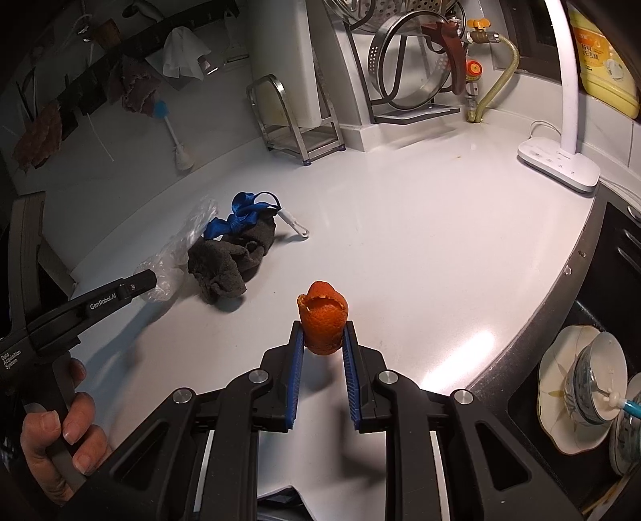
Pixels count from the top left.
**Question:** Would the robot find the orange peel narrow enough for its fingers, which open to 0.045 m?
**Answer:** yes

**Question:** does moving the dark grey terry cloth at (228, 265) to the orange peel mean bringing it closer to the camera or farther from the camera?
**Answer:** closer

